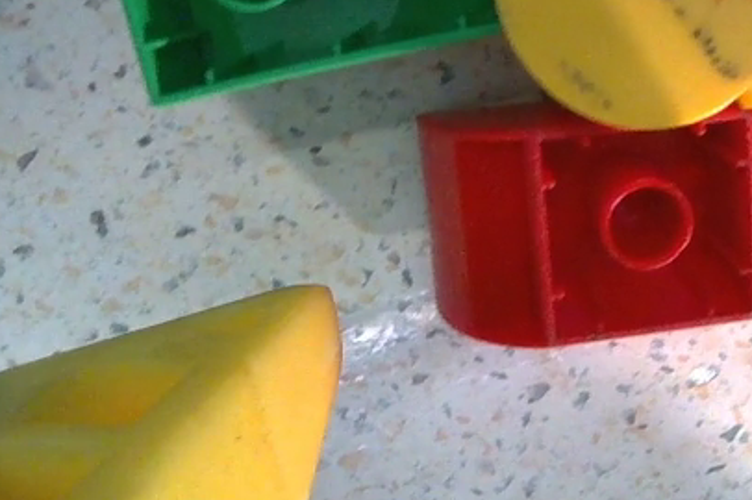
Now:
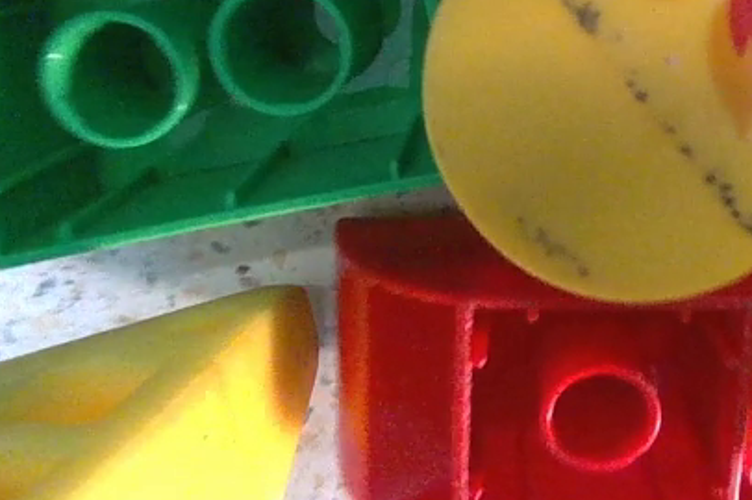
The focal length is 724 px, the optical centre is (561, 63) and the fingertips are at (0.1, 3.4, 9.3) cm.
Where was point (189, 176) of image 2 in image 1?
[304, 35]
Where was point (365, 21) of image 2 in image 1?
out of view
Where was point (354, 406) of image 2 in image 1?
[450, 238]
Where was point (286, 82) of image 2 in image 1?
out of view
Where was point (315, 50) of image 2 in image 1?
out of view
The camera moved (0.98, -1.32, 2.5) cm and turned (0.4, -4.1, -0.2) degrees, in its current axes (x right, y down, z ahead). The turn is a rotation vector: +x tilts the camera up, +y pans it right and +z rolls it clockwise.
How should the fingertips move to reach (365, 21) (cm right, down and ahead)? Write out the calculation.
In image 1: out of view, so can't triangulate
Depth by eye ~ 7.6 cm
Right of the camera = (x - centre x) * depth / focal length = (365 - 561) * 7.6 / 724 = -2.1 cm
Down from the camera = (y - centre y) * depth / focal length = (21 - 63) * 7.6 / 724 = -0.4 cm
From the fingertips = (right, down, depth) - fingertips = (-2.1, -0.4, 7.6) - (0.1, 3.4, 9.3) = (-2.2, -3.8, -1.7) cm
Between the fingers? no
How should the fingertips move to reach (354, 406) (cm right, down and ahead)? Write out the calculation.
In image 1: (450, 238)
Lens distortion: small
Corrected for the turn = (450, 238) rotated by (-0.4, 4.1, 0.2) degrees = (502, 242)
Shift in y = 242 - 406 = -164 px
Pixels from centre = 242 - 63 = 179 px
Depth = (focal length * move down - pixels from centre * move ahead) / shift = (724 * (-1.32) - 179 * 2.5) / (-164) = (-955.68 - 447.5) / (-164) = -1403.18 / (-164) = 8.6 cm
Right of the camera = (x - centre x) * depth / focal length = (354 - 561) * 8.6 / 724 = -2.5 cm
Down from the camera = (y - centre y) * depth / focal length = (406 - 63) * 8.6 / 724 = 4.1 cm
From the fingertips = (right, down, depth) - fingertips = (-2.5, 4.1, 8.6) - (0.1, 3.4, 9.3) = (-2.6, 0.7, -0.7) cm
Between the fingers? maybe
